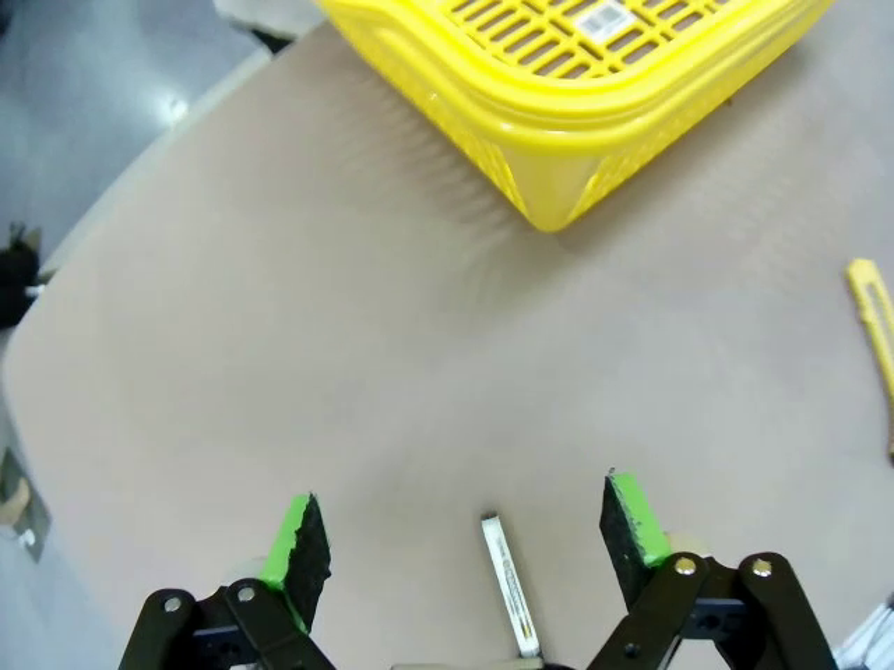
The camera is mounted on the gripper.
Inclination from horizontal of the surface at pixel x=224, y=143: 0°
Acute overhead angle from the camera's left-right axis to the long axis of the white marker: 73°
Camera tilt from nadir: 11°
